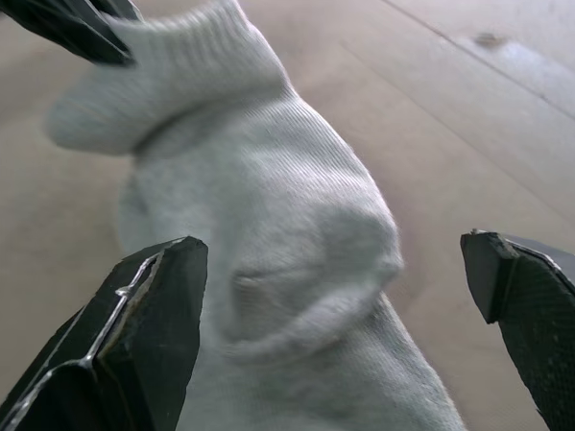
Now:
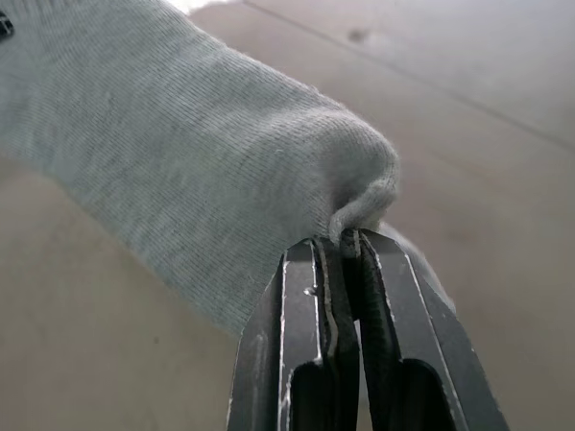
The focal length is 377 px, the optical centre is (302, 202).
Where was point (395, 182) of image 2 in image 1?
moved
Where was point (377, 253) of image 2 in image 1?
on the gripper
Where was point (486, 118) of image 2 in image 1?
out of view
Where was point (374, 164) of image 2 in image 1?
moved
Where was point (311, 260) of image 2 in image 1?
on the gripper
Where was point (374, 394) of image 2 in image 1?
on the gripper
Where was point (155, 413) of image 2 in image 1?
out of view
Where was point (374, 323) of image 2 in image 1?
on the gripper
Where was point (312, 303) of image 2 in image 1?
on the gripper
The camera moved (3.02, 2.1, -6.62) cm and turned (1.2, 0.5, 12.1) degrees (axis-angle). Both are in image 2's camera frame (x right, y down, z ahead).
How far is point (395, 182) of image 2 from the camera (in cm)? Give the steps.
Match in image 1: it moved, so can't triangulate
Estimated depth ~ 10.1 cm
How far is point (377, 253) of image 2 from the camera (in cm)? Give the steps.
Match in image 1: it moves with the camera, so can't triangulate
Estimated depth ~ 7.8 cm
